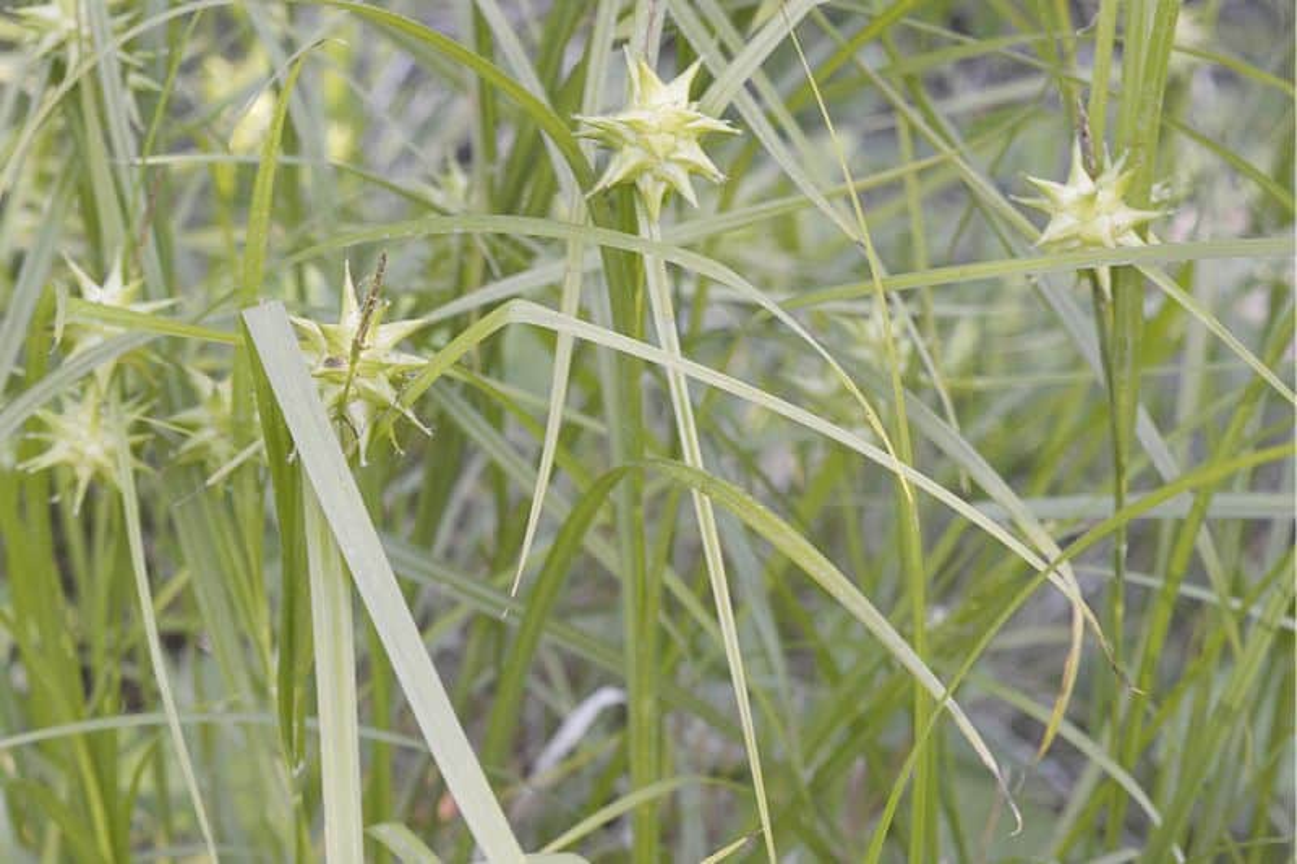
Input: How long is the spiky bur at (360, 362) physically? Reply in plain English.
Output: In the real world, the longest dimension of the spiky bur at (360, 362) is about 3.9 cm.
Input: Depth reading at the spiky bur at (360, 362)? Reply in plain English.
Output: From where the picture was taken, the spiky bur at (360, 362) is about 50.5 cm away.
